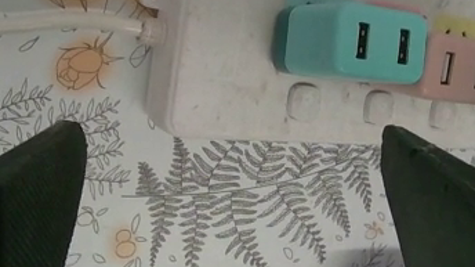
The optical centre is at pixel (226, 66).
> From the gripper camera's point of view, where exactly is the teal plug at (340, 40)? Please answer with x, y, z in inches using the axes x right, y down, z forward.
(1.5, -0.3, 7.1)
